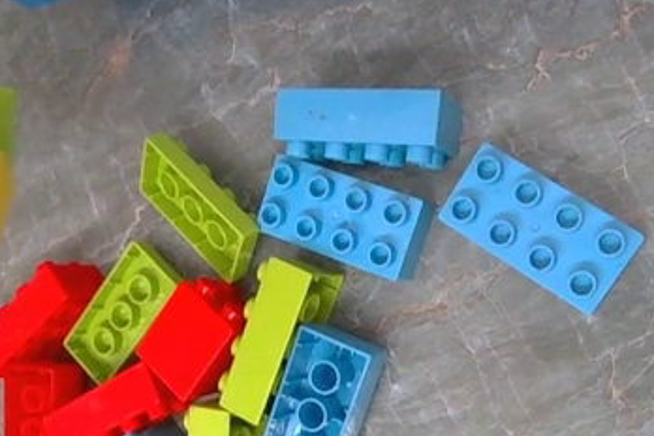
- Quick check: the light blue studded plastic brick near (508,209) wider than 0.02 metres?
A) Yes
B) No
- A
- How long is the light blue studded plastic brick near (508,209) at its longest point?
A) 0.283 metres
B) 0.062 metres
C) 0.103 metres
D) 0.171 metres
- B
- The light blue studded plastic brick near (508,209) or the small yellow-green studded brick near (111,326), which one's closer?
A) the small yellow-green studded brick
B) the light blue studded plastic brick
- B
